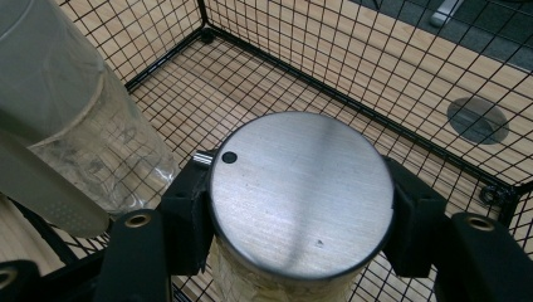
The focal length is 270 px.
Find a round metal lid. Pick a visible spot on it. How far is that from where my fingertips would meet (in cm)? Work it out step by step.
Where the fingertips would meet: pixel (287, 166), depth ≈ 11.2 cm
Round metal lid: pixel (302, 189), depth ≈ 7.0 cm
Ahead = object depth − fingertip depth = 7.0 − 11.2 = -4.2 cm
Right of the fingertips ≈ 0.0 cm
Down from the fingertips ≈ 0.3 cm
Total distance = √(ahead² + right² + down²) = √((-4.2)² + 0.0² + 0.3²) = 4.2 cm
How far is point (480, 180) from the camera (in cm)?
20.7
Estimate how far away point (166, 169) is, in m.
0.18
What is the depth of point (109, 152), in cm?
12.5
